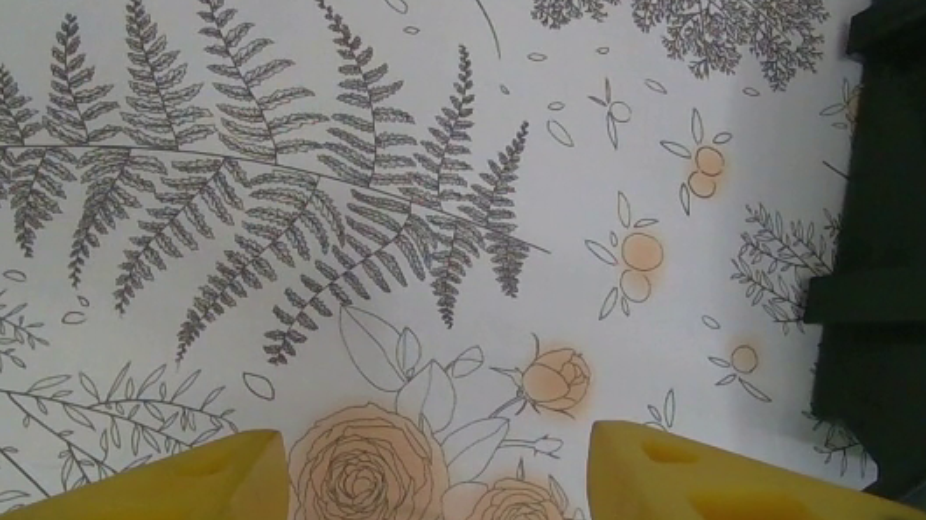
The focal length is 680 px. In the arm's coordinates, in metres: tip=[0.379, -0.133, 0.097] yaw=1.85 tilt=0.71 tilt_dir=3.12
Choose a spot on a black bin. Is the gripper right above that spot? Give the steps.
Black bin: at (907, 226)
Spot straight below the gripper: (355, 416)
Error right in the image ≈ 0.147 m
Error up in the image ≈ 0.046 m
Image right, in the arm's axes = (cos(yaw), sin(yaw)) = (cos(1.85), sin(1.85)) = (-0.276, 0.961)
Image up, in the arm's axes = (-sin(yaw), cos(yaw)) = (-0.961, -0.276)
Move = error right × image right + error up × image up = 0.147 × (-0.276, 0.961) + 0.046 × (-0.961, -0.276) = (-0.085, 0.129) m
Target = tip + move = (0.379, -0.133) + (-0.085, 0.129) = (0.294, -0.004) m
Length of the move = √((-0.085)² + 0.129²) = 0.154 m
Lined up (within 0.02 m)? 0.154 ≥ 0.02, so no
